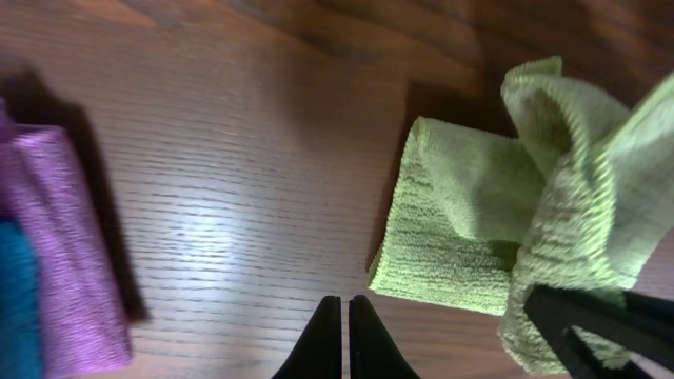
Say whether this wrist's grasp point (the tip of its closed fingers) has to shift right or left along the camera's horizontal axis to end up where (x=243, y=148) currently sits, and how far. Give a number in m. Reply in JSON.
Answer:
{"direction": "left", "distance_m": 0.047}

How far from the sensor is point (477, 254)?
19.5 centimetres

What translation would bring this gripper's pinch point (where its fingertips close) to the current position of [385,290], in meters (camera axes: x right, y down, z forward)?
(0.028, 0.024, 0.104)

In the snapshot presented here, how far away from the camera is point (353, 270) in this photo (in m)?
0.202

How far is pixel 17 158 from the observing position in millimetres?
132

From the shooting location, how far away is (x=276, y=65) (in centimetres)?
16.4

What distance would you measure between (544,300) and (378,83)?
0.394 feet

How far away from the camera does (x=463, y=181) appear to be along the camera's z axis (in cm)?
17.6

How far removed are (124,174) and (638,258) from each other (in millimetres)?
222

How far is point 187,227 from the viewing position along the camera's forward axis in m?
0.179

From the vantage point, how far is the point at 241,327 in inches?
7.90

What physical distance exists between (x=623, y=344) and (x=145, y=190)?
0.656ft

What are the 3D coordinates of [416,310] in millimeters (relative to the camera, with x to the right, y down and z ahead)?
(49, 76, 217)

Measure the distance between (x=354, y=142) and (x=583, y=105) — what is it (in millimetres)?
101

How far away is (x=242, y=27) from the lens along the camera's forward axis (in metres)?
0.157

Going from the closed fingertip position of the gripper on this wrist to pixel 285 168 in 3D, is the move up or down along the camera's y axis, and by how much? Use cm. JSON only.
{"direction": "up", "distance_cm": 4.5}

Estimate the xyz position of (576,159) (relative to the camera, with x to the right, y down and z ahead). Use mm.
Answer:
(74, -10, 106)

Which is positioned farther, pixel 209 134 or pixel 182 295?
pixel 182 295

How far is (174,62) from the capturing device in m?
0.156

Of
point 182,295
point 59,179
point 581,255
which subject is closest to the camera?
point 581,255

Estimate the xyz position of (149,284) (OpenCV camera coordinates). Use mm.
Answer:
(-103, 51, 184)

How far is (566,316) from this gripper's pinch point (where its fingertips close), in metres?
0.080

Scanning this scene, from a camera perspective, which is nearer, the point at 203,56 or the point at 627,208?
the point at 627,208

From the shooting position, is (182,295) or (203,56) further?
(182,295)

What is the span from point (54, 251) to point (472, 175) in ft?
0.636

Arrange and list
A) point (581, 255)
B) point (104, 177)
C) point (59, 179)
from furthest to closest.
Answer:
1. point (104, 177)
2. point (59, 179)
3. point (581, 255)

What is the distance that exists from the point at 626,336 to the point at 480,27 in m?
0.147
